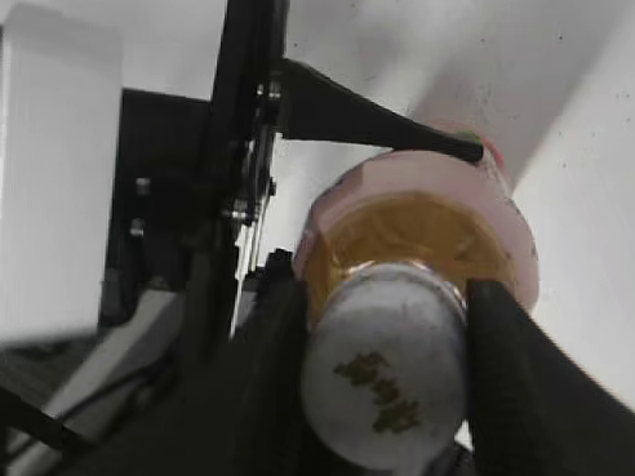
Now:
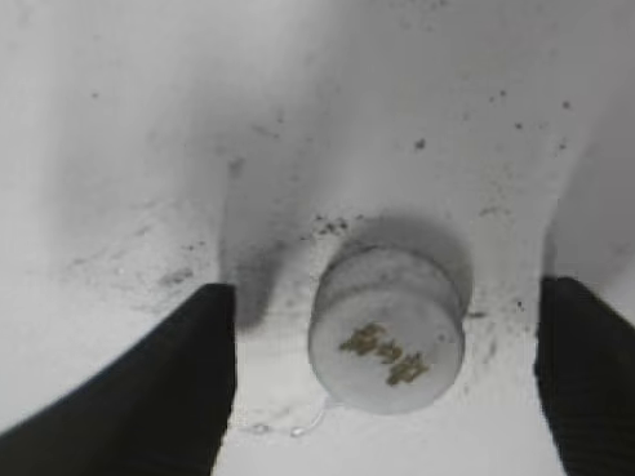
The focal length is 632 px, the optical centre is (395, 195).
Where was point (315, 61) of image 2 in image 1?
out of view
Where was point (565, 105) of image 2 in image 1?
out of view
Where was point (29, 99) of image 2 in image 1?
out of view
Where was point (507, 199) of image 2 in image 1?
out of view
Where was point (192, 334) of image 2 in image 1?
on the gripper
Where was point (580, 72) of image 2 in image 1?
out of view
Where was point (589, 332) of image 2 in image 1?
on the gripper
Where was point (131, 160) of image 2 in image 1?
out of view
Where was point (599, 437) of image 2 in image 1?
on the gripper
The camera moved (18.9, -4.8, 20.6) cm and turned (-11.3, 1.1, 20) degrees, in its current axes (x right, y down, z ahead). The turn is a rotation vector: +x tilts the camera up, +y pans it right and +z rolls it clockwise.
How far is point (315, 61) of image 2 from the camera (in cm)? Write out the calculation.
In image 1: out of view, so can't triangulate
Depth: about 10.2 cm
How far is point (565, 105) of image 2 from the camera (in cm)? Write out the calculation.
In image 1: out of view, so can't triangulate
Depth: about 10.4 cm
